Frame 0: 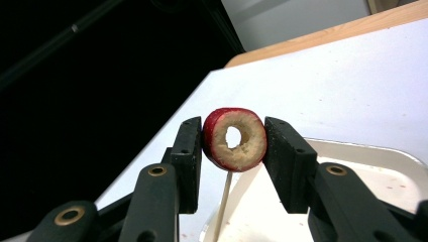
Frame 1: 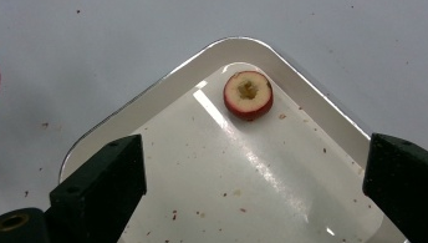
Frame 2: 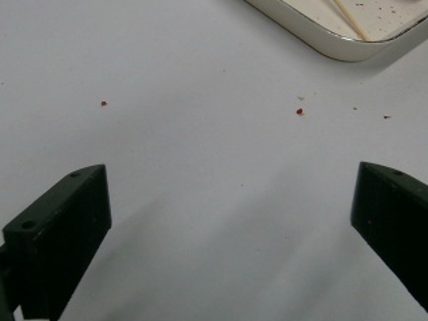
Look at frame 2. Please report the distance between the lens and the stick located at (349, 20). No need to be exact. 20 centimetres from the camera.
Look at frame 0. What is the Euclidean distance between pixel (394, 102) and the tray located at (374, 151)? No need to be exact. Estimated: 7 centimetres.
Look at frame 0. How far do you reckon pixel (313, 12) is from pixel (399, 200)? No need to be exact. Best guess: 149 centimetres.
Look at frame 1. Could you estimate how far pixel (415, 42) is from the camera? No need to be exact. I'd say 17 centimetres.
